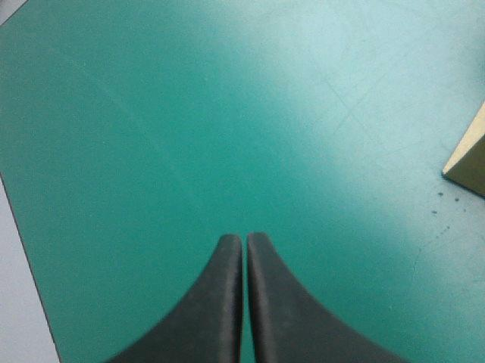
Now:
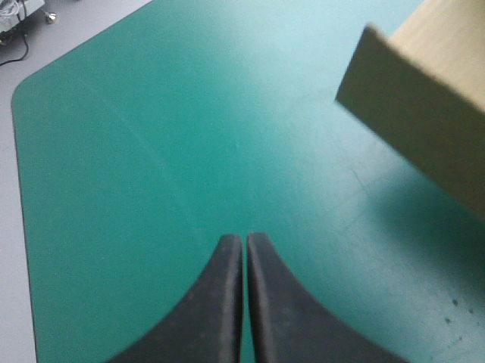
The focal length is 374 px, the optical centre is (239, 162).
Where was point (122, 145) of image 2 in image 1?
[92, 99]
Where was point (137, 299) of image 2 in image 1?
[135, 247]
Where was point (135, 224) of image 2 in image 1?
[120, 177]
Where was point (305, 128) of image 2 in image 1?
[277, 46]
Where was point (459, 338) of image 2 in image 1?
[454, 232]
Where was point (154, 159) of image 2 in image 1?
[128, 107]
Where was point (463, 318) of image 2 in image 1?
[456, 212]
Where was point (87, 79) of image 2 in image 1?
[44, 35]
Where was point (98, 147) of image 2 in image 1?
[69, 105]
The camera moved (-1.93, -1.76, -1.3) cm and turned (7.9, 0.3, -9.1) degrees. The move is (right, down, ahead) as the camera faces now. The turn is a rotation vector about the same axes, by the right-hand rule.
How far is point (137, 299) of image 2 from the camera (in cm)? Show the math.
Same point in image 1: (135, 247)
Lens distortion: small
Corrected for the turn = (135, 247) rotated by (-7.9, -0.3, 9.1) degrees = (112, 285)
Parallax in x = 112 - 137 = -25 px
Pixels from centre = 112 - 239 = -127 px
Depth = (focal length × move right - pixels from centre × move ahead) / parallax = (374 × (-1.93) - (-127) × (-1.3)) / (-25) = (-721.82 - 165.1) / (-25) = -886.92 / (-25) = 35.5 cm
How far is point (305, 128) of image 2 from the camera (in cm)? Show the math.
Same point in image 1: (277, 46)
Lens distortion: small
Corrected for the turn = (277, 46) rotated by (-7.9, -0.3, 9.1) degrees = (287, 107)
Parallax in y = 107 - 128 = -21 px
Pixels from centre = 107 - 162 = -55 px
Depth = (focal length × move down - pixels from centre × move ahead) / parallax = (374 × (-1.76) - (-55) × (-1.3)) / (-21) = (-658.24 - 71.5) / (-21) = -729.74 / (-21) = 34.7 cm
